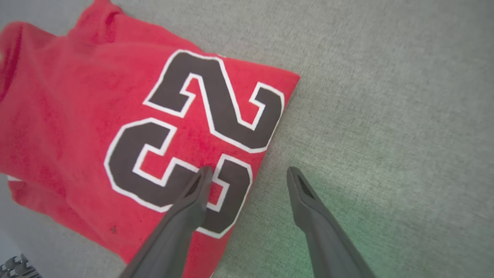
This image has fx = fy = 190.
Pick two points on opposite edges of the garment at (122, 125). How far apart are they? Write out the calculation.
Actual size ≈ 15.9 cm
Endpoints: (80, 233), (161, 27)
Apparent size = √((161 − 80)² + (233 − 27)²) = 221 px
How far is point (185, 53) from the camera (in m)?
0.117
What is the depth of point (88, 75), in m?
0.116
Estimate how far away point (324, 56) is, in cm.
13.7
